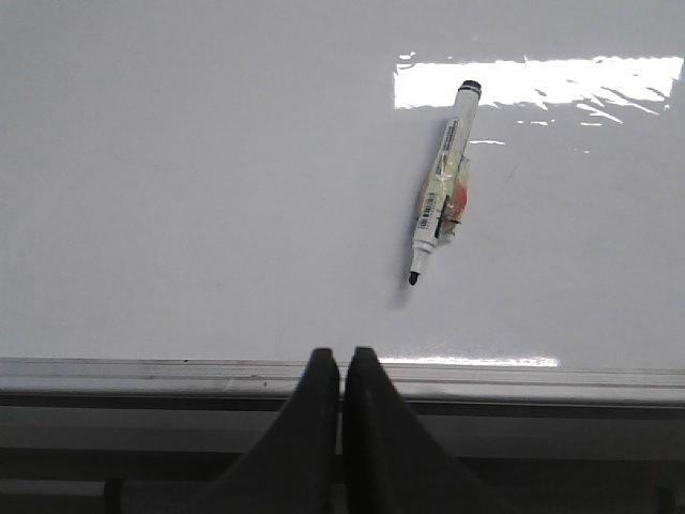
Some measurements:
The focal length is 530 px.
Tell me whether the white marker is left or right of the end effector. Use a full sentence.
To grasp the white marker, the jaws have to slide right.
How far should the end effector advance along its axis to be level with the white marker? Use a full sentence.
Along the gripper's pointing direction, the white marker lies ahead of the fingertips by 0.205m.
